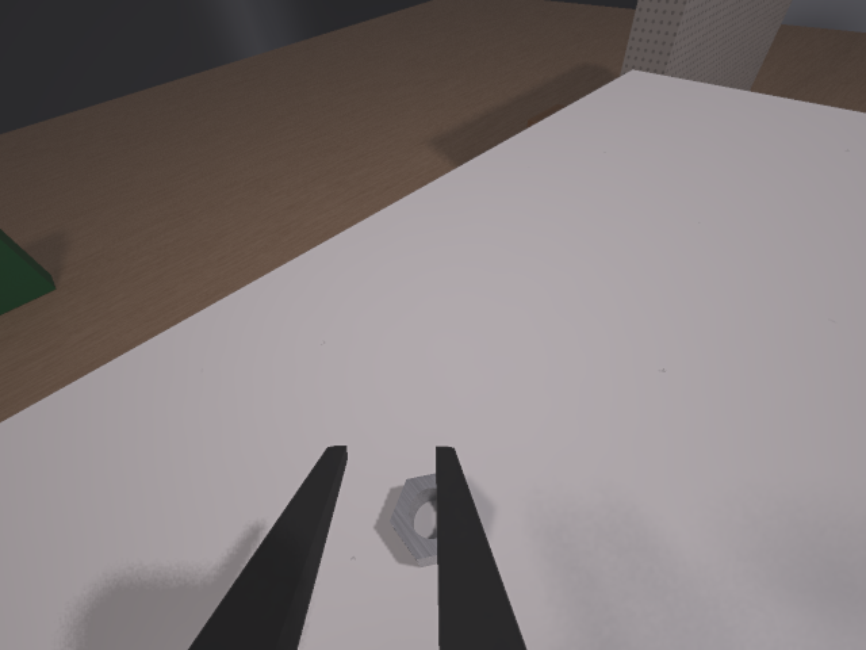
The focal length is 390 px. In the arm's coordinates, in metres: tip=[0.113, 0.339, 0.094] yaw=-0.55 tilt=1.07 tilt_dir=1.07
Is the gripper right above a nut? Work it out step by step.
Nut: pixel (409, 509)
Where the gripper would land if lowered vertically: (428, 542)
Gap right in the image ≈ -0.010 m
Gap up in the image ≈ 0.016 m
Image right, in the arm's axes = (cos(yaw), sin(yaw)) = (cos(-0.55), sin(-0.55)) = (0.853, -0.523)
Image up, in the arm's axes = (-sin(yaw), cos(yaw)) = (0.523, 0.853)
Move = gap right · image right + gap up · image up = -0.010 · (0.853, -0.523) + 0.016 · (0.523, 0.853) = (0.000, 0.019) m
Target = tip + move = (0.113, 0.339) + (0.000, 0.019) = (0.113, 0.358) m
Length of the move = √(0.000² + 0.019²) = 0.019 m
Lined up (within 0.02 m)? 0.019 < 0.02, so yes
